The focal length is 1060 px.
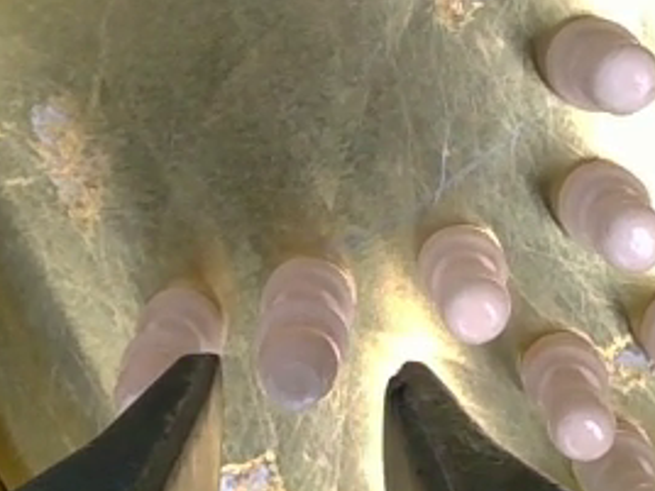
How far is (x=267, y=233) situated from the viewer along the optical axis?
197 millimetres

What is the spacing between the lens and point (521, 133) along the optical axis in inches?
7.50

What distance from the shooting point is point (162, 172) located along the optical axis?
7.64 inches

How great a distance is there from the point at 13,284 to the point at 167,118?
1.74 inches

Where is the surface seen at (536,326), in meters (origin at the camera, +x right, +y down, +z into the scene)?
(0.039, 0.015, 0.200)

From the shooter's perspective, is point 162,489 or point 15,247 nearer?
point 162,489

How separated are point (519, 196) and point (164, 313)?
0.224 ft

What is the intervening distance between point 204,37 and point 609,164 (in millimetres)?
75

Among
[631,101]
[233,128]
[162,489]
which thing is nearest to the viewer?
[162,489]

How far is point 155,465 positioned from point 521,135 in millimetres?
112

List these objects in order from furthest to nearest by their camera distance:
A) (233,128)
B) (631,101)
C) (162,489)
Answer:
(233,128) → (631,101) → (162,489)

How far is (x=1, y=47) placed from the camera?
0.188m

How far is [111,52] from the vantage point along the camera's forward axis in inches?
7.41

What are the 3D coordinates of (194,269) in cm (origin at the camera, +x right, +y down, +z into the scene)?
(-2.5, 0.5, 19.9)

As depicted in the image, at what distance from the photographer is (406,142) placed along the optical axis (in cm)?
19.1

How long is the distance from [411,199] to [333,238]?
16mm

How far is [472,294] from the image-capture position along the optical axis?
17.1 cm

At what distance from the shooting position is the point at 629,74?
0.522 feet

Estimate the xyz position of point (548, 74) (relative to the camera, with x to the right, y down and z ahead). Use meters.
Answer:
(0.038, -0.030, 0.183)

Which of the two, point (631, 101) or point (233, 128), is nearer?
point (631, 101)

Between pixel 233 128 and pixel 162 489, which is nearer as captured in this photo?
pixel 162 489

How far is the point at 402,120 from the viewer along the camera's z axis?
190 mm

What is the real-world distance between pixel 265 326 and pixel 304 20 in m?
0.054
